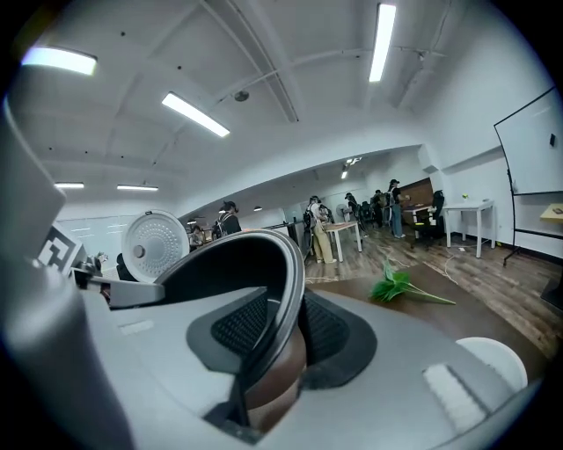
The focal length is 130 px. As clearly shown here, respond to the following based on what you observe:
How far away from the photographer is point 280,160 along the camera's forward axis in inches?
114.16

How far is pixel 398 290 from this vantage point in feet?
1.120

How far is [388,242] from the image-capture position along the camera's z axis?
2.866 m

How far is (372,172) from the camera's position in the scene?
463.5 cm

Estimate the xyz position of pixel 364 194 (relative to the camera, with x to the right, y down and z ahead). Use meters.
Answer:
(3.244, -1.151, 4.840)

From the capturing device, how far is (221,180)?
349.3cm

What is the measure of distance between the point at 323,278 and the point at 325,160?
7.551 feet

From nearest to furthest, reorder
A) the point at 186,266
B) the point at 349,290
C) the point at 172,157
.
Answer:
1. the point at 186,266
2. the point at 349,290
3. the point at 172,157

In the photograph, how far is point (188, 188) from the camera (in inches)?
157.05

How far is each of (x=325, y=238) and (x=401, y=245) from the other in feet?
5.818

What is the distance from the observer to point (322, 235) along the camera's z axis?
2687 mm

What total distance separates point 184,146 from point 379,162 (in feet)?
21.447

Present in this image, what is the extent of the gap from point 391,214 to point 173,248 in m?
4.190

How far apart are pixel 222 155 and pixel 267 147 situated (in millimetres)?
1446

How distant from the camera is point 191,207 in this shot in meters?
4.035

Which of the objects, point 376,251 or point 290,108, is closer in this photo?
point 290,108

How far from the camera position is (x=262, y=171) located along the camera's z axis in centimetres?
306.2

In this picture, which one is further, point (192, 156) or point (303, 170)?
point (192, 156)

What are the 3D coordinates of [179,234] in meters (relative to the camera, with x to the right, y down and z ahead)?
(-0.373, 0.040, 0.399)

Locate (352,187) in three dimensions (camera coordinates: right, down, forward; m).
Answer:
(2.766, -1.445, 4.974)

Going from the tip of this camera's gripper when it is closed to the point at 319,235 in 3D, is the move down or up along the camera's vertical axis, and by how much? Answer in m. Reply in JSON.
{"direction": "down", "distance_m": 0.196}

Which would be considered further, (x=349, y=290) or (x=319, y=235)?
(x=319, y=235)

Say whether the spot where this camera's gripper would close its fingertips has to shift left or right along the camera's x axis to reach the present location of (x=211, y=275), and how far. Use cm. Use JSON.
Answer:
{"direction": "left", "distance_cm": 10.0}

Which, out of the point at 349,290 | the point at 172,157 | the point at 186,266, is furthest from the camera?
the point at 172,157

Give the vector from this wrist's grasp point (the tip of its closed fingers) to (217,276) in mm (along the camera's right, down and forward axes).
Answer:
(-92, 26, 71)

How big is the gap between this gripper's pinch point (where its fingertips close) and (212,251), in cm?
11.9

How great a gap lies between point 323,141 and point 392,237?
120.92 inches
